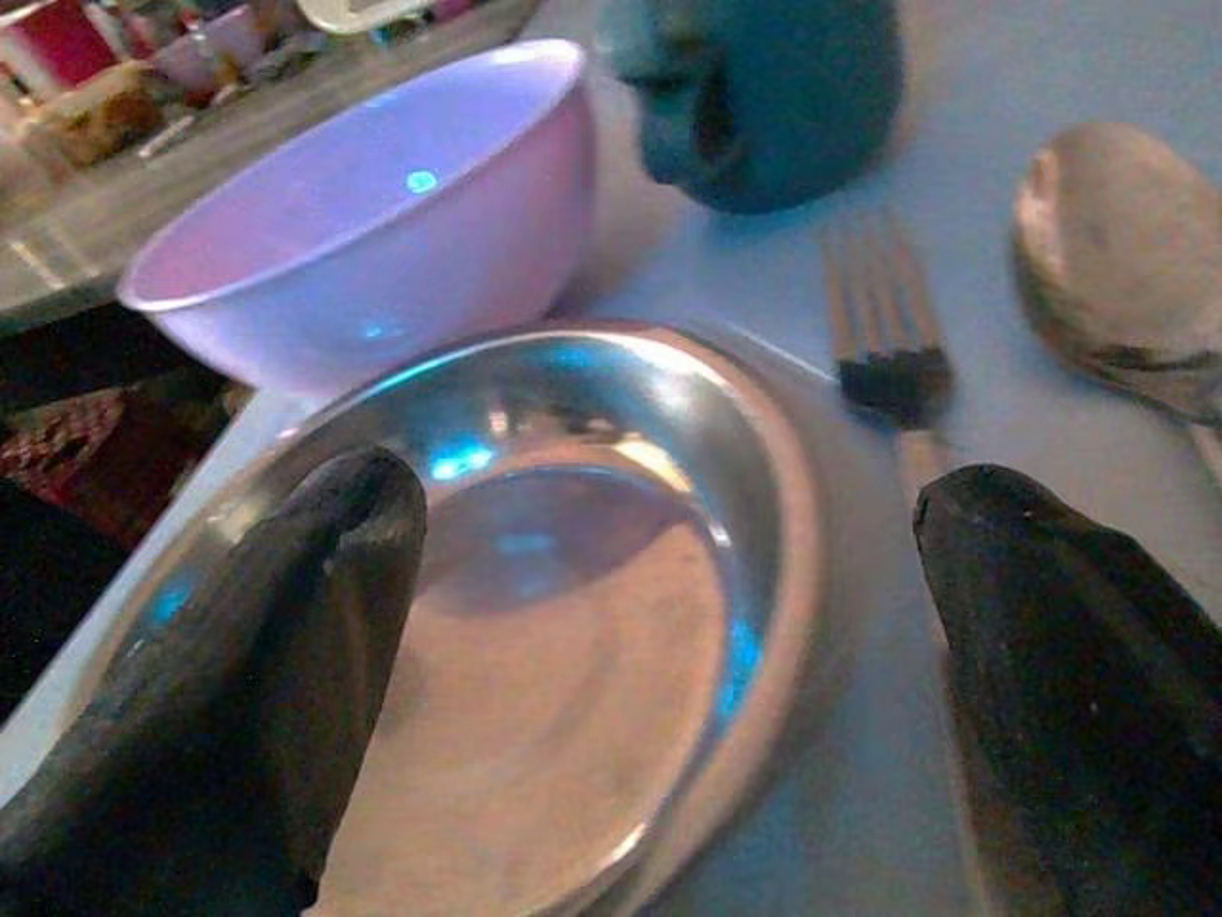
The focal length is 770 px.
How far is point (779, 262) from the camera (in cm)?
20.7
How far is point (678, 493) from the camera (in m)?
0.156
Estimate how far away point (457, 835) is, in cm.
12.5
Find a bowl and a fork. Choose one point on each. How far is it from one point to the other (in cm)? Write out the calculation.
Bowl: pixel (422, 220), depth ≈ 16.5 cm
Fork: pixel (892, 363), depth ≈ 15.5 cm
Difference across the image ≈ 10.3 cm
Depth difference = 16.5 − 15.5 = 1.0 cm
Total distance = √(difference across the image² + depth difference²) = √(10.3² + 1.0²) = 10.3 cm
